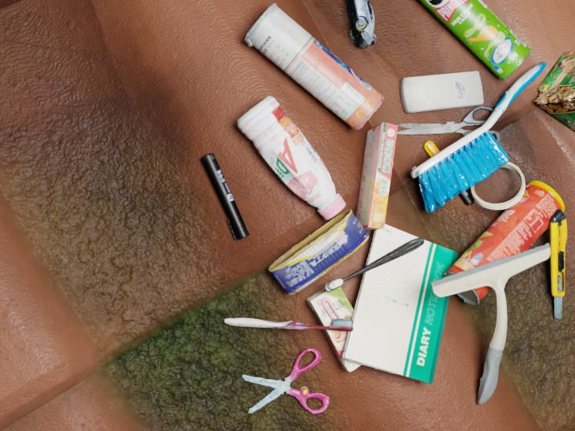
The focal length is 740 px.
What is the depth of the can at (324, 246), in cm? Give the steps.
Edges: (277, 283), (360, 223)
Actual size across the line of sight ≈ 14.7 cm
Size in the image = √((360 − 277)² + (283 − 223)²) = 102 px
Depth = focal length × actual size ÷ size in the image = 740 × 14.7 ÷ 102 = 106.6 cm
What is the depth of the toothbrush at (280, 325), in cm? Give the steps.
Edges: (224, 322), (351, 325)
Actual size across the line of sight ≈ 18.2 cm
Size in the image = √((351 − 224)² + (325 − 322)²) = 127 px
Depth = focal length × actual size ÷ size in the image = 740 × 18.2 ÷ 127 = 106.0 cm
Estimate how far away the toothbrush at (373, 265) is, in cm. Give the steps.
Edges: (323, 290), (424, 239)
Actual size across the line of sight ≈ 16.5 cm
Size in the image = √((424 − 323)² + (290 − 239)²) = 113 px
Depth = focal length × actual size ÷ size in the image = 740 × 16.5 ÷ 113 = 108.1 cm
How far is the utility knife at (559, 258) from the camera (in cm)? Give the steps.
Edges: (558, 210), (558, 318)
Actual size across the line of sight ≈ 17.1 cm
Size in the image = 318 − 210 = 108 px
Depth = focal length × actual size ÷ size in the image = 740 × 17.1 ÷ 108 = 117.2 cm
